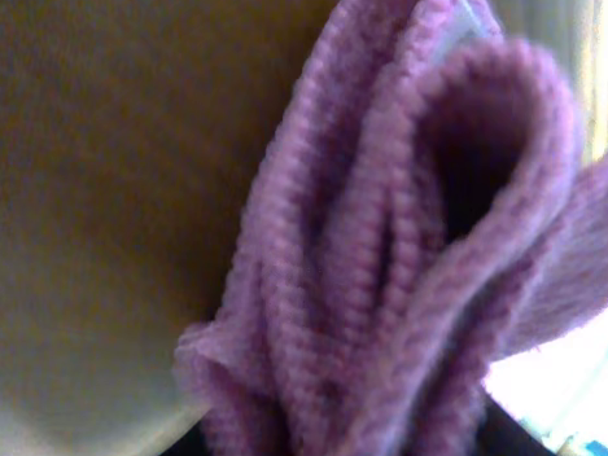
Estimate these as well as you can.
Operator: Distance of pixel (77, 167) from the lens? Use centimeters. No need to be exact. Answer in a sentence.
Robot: The estimated depth of pixel (77, 167) from the camera is 6 centimeters.
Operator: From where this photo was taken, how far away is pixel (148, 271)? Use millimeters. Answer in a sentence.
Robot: Seen from the camera, pixel (148, 271) lies at a depth of 69 millimeters.
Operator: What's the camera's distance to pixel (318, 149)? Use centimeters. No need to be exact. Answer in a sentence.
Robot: Pixel (318, 149) sits 7 centimeters from the camera.
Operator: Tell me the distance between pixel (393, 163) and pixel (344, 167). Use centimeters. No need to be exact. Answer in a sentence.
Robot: The segment joining pixel (393, 163) and pixel (344, 167) has a length of 1 centimeter.
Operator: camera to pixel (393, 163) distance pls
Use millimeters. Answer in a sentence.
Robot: The z-distance from the camera to pixel (393, 163) is 64 millimeters.
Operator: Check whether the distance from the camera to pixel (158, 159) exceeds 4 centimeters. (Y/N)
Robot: Y
